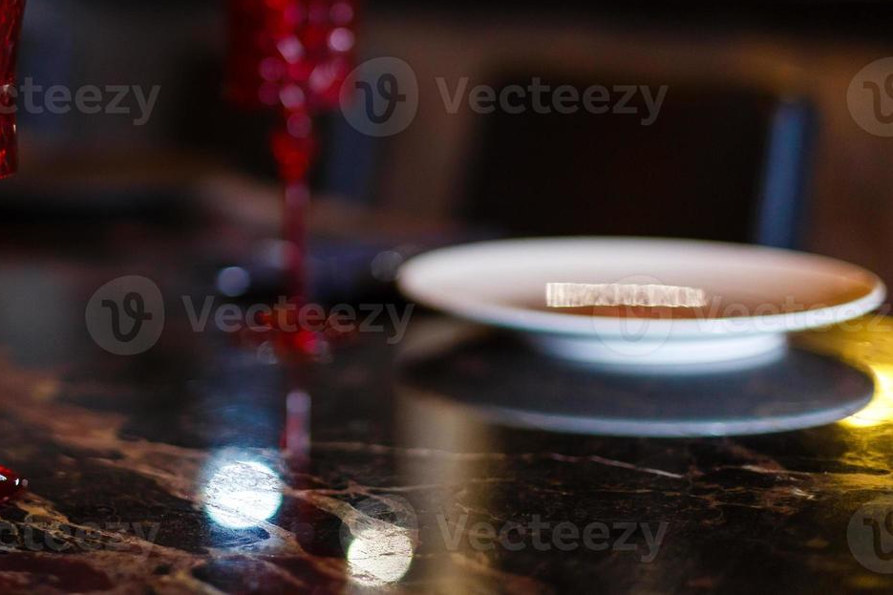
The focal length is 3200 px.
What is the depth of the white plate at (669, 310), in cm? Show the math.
Edge pixels: (395, 280), (886, 298)
Physical size ≈ 21.9 cm
Size in pixels = √((886 - 395)² + (298 - 280)²) = 491 px
Depth = focal length · physical size / size in pixels = 3200 · 21.9 / 491 = 142.7 cm
